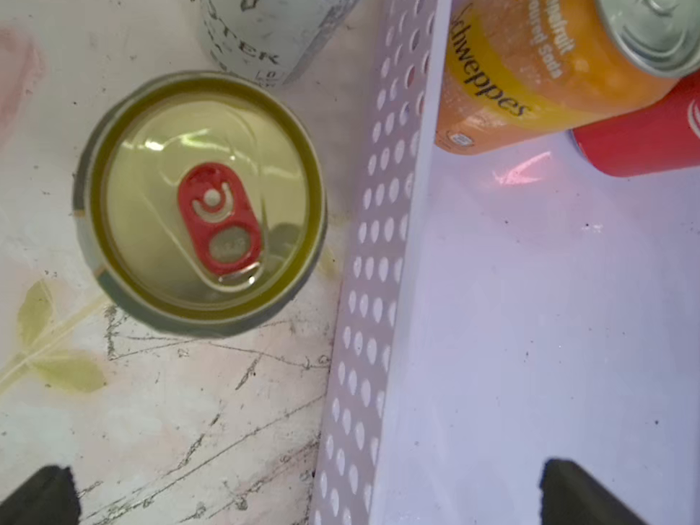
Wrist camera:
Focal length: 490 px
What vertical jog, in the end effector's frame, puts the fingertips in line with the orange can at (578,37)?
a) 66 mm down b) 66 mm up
b
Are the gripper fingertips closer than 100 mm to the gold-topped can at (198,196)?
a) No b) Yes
b
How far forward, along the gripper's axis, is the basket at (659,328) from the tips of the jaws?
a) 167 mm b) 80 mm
a
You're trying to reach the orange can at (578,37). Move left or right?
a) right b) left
a
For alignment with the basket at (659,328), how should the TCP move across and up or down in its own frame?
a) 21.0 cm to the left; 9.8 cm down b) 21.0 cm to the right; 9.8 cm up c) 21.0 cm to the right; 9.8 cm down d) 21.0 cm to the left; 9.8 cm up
c
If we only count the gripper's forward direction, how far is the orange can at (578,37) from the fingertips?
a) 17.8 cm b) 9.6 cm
b
